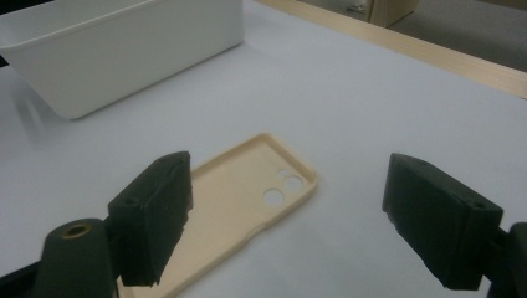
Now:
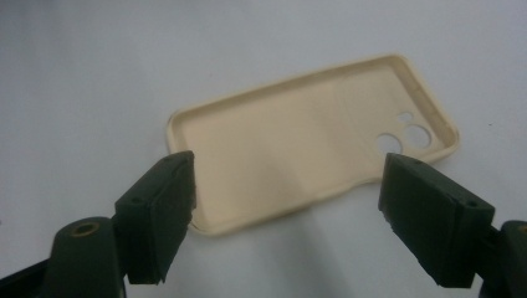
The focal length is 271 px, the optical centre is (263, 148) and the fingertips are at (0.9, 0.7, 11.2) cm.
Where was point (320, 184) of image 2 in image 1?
[227, 241]
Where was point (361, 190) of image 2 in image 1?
[260, 236]
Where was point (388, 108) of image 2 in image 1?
[268, 170]
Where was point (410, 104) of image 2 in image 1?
[284, 163]
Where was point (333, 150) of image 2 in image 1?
[232, 213]
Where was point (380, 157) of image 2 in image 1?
[269, 206]
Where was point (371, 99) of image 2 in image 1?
[254, 168]
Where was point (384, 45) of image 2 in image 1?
[258, 128]
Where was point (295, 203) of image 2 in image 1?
[212, 258]
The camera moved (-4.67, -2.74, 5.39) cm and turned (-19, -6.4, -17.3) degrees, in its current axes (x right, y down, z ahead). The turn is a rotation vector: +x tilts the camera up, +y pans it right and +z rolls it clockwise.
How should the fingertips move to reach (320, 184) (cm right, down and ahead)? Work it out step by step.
In image 1: (227, 241)
Lens distortion: small
With the camera's turn undone = (227, 241) rotated by (19, 6.4, 17.3) degrees = (247, 139)
Parallax in x = 247 - 320 = -73 px
Pixels from centre = 247 - 263 = -16 px
Depth = (focal length × move right - pixels from centre × move ahead) / parallax = (271 × (-4.67) - (-16) × 5.39) / (-73) = (-1265.57 - (-86.24)) / (-73) = -1179.33 / (-73) = 16.2 cm
Right of the camera = (x - centre x) × depth / focal length = (320 - 263) × 16.2 / 271 = 3.4 cm
Down from the camera = (y - centre y) × depth / focal length = (184 - 148) × 16.2 / 271 = 2.2 cm
From the fingertips = (right, down, depth) - fingertips = (3.4, 2.2, 16.2) - (0.9, 0.7, 11.2) = (2.5, 1.5, 5.0) cm
Between the fingers? no
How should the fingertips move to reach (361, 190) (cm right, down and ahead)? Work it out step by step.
In image 1: (260, 236)
Lens distortion: small
With the camera's turn undone = (260, 236) rotated by (19, 6.4, 17.3) degrees = (278, 144)
Parallax in x = 278 - 361 = -83 px
Pixels from centre = 278 - 263 = 15 px
Depth = (focal length × move right - pixels from centre × move ahead) / parallax = (271 × (-4.67) - 15 × 5.39) / (-83) = (-1265.57 - 80.85) / (-83) = -1346.42 / (-83) = 16.2 cm
Right of the camera = (x - centre x) × depth / focal length = (361 - 263) × 16.2 / 271 = 5.9 cm
Down from the camera = (y - centre y) × depth / focal length = (190 - 148) × 16.2 / 271 = 2.5 cm
From the fingertips = (right, down, depth) - fingertips = (5.9, 2.5, 16.2) - (0.9, 0.7, 11.2) = (5.0, 1.8, 5.0) cm
Between the fingers? no
